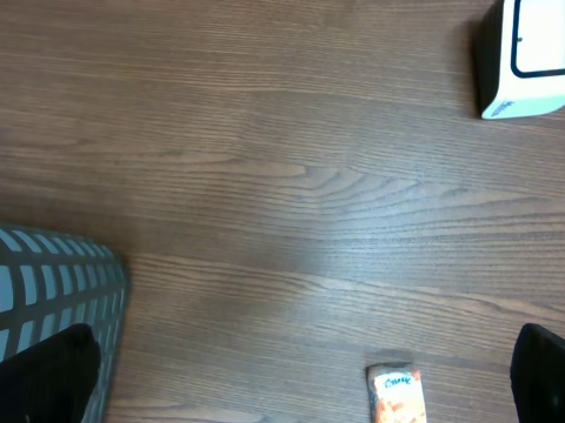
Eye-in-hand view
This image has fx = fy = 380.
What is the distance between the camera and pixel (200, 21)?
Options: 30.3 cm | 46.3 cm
46.3 cm

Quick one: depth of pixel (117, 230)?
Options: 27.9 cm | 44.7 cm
44.7 cm

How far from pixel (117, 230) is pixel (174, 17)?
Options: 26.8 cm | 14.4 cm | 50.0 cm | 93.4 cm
26.8 cm

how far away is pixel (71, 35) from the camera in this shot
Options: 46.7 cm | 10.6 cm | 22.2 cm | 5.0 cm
46.7 cm

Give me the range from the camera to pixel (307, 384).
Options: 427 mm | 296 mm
427 mm

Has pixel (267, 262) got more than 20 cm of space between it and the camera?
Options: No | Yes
Yes

